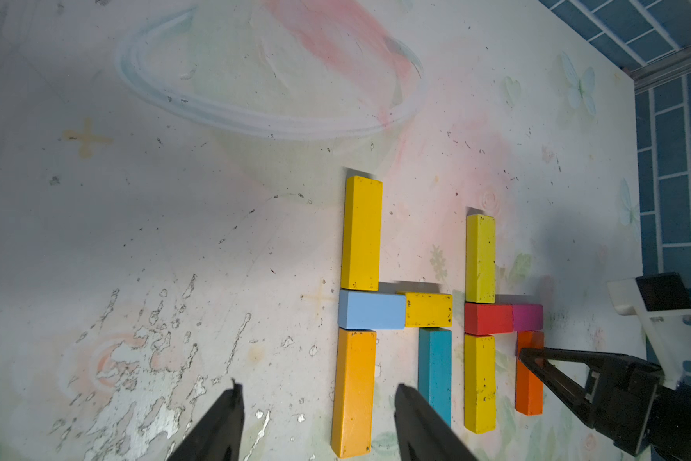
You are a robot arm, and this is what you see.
Query: In gripper-forward terms, how far away is the teal block at [435, 373] from the tips, in centimeters? Just the number.
Result: 10.5
Query: what sideways move puts the gripper in line with the teal block at [435, 373], in centimeters? Just the number. Use signs: + is right.
Result: 10.8
